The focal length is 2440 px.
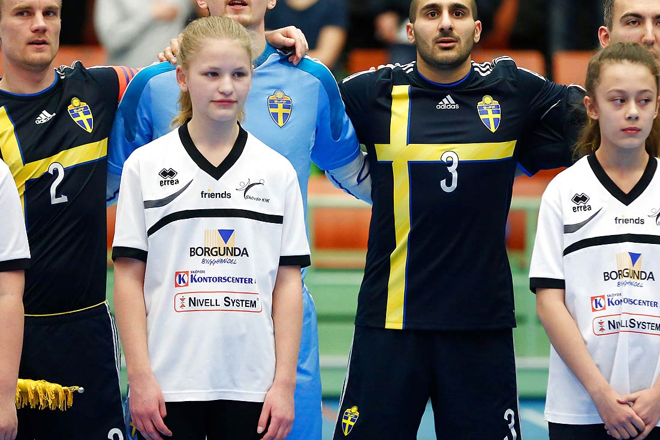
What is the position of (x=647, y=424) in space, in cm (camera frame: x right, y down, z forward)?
(91, 59, 699)

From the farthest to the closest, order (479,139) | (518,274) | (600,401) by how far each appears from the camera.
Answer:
1. (518,274)
2. (479,139)
3. (600,401)

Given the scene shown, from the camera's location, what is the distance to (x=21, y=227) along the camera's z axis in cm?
721

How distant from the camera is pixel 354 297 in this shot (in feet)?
53.0

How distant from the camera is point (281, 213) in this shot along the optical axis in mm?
7106

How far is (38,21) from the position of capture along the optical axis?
313 inches

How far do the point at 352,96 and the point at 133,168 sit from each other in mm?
1854

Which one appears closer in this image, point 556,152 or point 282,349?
point 282,349

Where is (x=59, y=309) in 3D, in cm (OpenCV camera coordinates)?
(-88, 29, 797)

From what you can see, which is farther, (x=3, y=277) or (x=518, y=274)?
(x=518, y=274)

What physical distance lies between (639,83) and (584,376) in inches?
35.9

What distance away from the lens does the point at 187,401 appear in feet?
22.4

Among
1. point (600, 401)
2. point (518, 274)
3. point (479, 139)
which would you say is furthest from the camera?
point (518, 274)

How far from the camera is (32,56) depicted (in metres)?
7.98

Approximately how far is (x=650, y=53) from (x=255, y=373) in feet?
5.42

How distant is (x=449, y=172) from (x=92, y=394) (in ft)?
4.80

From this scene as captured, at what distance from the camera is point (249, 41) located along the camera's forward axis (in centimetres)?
725

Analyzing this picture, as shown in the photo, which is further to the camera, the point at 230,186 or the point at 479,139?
the point at 479,139

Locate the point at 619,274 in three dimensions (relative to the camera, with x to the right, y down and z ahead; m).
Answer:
(0.85, 0.16, 7.13)

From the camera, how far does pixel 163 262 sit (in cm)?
693

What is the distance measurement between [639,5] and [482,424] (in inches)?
60.5

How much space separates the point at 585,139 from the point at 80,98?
68.3 inches

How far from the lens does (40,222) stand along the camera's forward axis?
26.1 feet
